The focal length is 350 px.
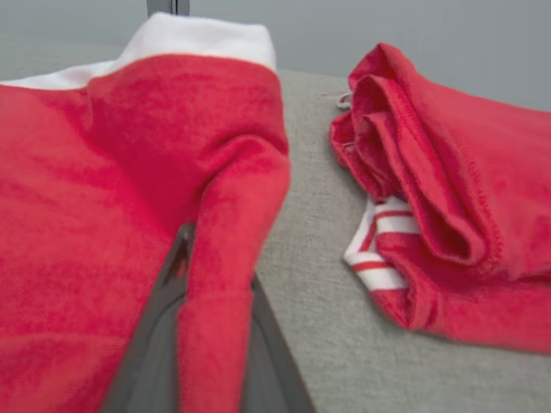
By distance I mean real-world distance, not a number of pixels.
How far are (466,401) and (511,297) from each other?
4.5 centimetres

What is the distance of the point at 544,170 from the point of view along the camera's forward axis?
17.2 cm

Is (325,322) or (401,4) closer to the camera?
(325,322)

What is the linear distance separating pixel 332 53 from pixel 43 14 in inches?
17.97

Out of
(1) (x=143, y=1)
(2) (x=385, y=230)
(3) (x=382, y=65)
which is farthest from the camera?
(1) (x=143, y=1)

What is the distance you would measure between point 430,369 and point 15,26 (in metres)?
0.701

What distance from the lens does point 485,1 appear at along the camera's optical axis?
489 millimetres

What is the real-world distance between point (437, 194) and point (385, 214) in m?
0.023

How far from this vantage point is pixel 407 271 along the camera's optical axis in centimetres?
13.8

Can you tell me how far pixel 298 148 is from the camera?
0.675 ft

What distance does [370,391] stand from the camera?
0.122 meters

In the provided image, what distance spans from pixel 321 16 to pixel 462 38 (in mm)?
194

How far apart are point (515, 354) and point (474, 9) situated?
49.7 centimetres

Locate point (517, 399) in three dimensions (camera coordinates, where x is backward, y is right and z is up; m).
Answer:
(-0.134, 0.085, -0.069)

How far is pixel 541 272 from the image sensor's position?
143 mm

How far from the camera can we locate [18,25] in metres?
0.505

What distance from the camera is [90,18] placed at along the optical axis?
505mm

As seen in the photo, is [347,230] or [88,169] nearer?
[88,169]

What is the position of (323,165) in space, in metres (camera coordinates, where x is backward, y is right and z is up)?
(-0.199, 0.026, 0.023)

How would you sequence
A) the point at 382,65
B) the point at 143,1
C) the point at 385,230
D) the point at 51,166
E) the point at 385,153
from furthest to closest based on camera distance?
1. the point at 143,1
2. the point at 382,65
3. the point at 385,153
4. the point at 385,230
5. the point at 51,166

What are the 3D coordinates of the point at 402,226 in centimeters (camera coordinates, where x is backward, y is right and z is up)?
(-15.4, 5.1, -0.8)

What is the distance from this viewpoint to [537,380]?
14.2 centimetres

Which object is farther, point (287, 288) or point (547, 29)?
point (547, 29)
